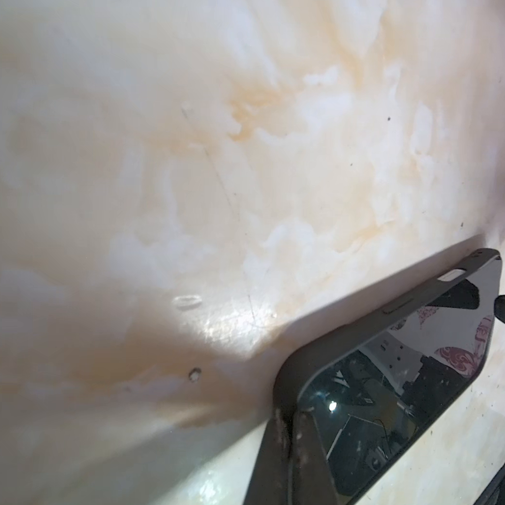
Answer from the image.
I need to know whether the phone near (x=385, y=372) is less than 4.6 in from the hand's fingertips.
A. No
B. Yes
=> B. Yes
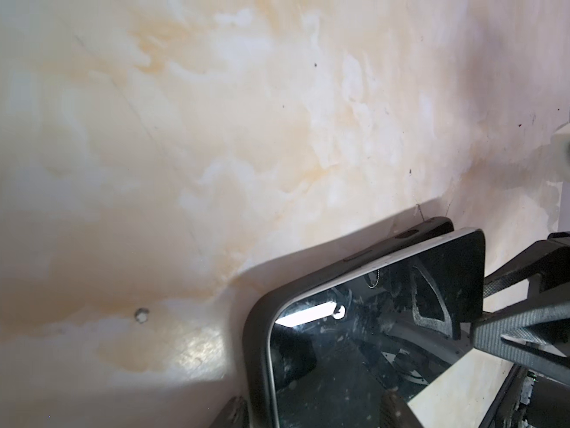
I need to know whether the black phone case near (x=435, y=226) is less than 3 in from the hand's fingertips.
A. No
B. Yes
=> A. No
